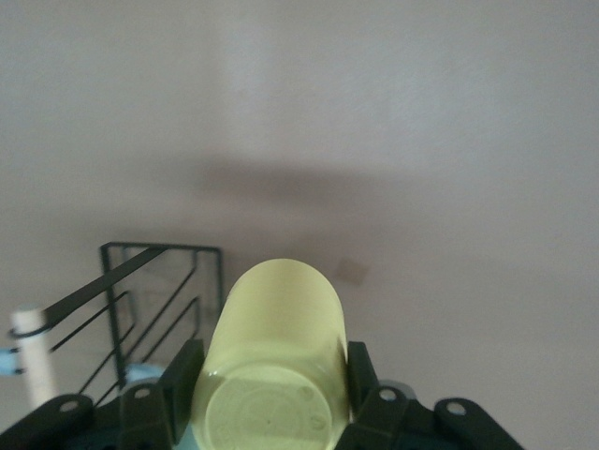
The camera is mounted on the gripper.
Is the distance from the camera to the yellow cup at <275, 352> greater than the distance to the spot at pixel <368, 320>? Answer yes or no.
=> No.
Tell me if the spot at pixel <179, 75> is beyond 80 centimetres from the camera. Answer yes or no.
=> No.
